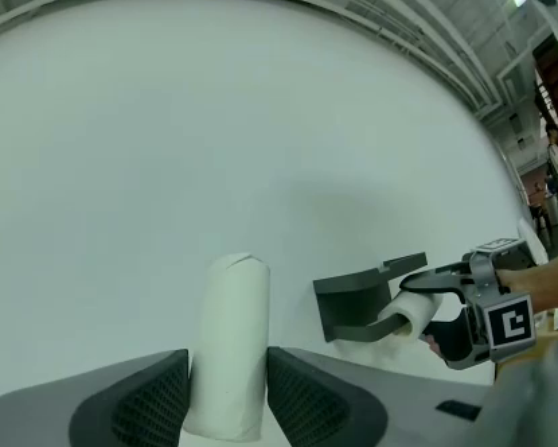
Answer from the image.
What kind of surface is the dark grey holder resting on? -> It is resting on a plain, smooth white surface.
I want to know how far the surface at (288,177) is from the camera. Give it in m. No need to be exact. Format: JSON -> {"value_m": 0.37}
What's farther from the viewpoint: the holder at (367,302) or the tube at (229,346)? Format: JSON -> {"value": "holder"}
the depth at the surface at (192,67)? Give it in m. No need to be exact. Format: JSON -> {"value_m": 0.40}
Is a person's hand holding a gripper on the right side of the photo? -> Yes, it is.
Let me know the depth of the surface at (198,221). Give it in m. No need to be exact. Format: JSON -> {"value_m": 0.28}
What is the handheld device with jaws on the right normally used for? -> It is normally used for gripping and moving objects.
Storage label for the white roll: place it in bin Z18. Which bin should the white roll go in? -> Bin Z18
